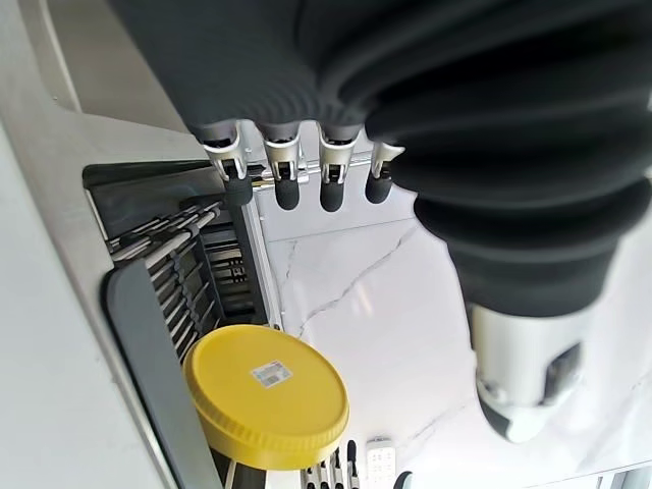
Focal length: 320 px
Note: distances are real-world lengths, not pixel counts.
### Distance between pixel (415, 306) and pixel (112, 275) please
66.0 centimetres

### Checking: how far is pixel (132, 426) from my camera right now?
11.4 centimetres

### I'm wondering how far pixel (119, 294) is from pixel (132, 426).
4.7 centimetres

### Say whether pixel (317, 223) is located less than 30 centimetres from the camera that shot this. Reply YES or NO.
NO

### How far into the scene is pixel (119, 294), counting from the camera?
11.4 centimetres

